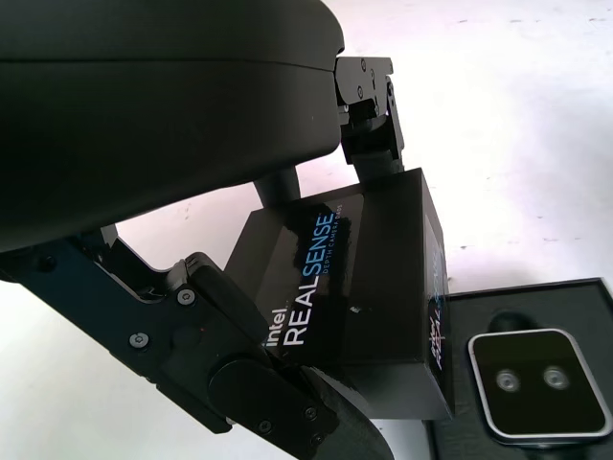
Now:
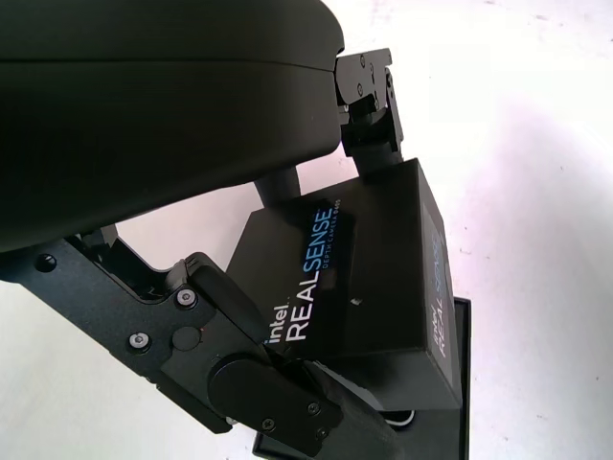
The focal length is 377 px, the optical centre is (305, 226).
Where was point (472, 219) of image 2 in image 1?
[549, 201]
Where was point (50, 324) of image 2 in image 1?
[156, 445]
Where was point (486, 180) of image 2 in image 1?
[543, 160]
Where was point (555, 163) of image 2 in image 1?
[604, 123]
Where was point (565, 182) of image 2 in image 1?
out of view
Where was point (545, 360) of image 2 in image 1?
out of view
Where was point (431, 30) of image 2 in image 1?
[422, 47]
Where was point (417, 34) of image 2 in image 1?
[410, 55]
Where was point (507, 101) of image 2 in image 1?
[525, 84]
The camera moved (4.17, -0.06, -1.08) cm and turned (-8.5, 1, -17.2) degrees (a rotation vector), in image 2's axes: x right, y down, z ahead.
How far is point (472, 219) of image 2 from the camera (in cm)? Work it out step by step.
In image 1: (549, 201)
Lens distortion: small
With the camera's turn undone = (549, 201) rotated by (8.5, -1, 17.2) degrees = (546, 218)
Shift in x = 546 - 472 = 74 px
Pixels from centre = 546 - 305 = 241 px
Depth = (focal length · move right - pixels from centre · move ahead) / shift = (377 · 4.17 - 241 · (-1.08)) / 74 = (1572.09 - (-260.28)) / 74 = 1832.37 / 74 = 24.8 cm
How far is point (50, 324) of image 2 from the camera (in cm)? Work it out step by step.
In image 1: (156, 445)
Lens distortion: small
With the camera's turn undone = (156, 445) rotated by (8.5, -1, 17.2) degrees = (111, 328)
Shift in x = 111 - 50 = 61 px
Pixels from centre = 111 - 305 = -194 px
Depth = (focal length · move right - pixels from centre · move ahead) / shift = (377 · 4.17 - (-194) · (-1.08)) / 61 = (1572.09 - 209.52) / 61 = 1362.57 / 61 = 22.3 cm
